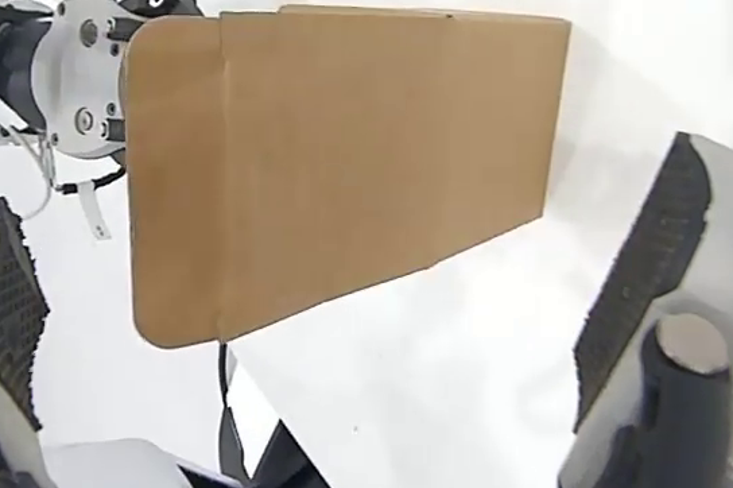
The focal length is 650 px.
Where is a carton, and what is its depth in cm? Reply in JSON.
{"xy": [344, 162], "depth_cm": 17.8}
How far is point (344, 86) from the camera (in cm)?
17.3
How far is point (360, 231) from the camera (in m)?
0.19
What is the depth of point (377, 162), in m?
0.19
